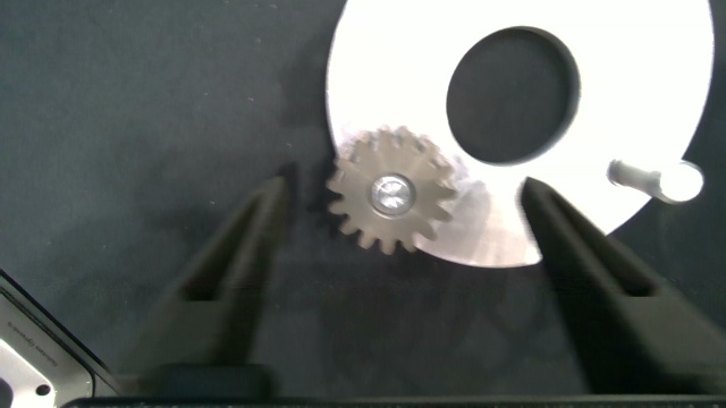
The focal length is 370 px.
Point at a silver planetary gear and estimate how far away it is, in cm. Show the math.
Pixel: (389, 180)
Endpoints: (361, 233), (427, 141)
Apparent span = sqrt((427 - 361)**2 + (233 - 141)**2) = 113 px
Actual span ~ 3.8 cm
Depth = focal length * actual span / apparent span = 370 * 3.8 / 113 = 12.4 cm
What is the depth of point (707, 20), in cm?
12.5
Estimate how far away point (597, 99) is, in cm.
13.4
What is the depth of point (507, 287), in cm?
16.7
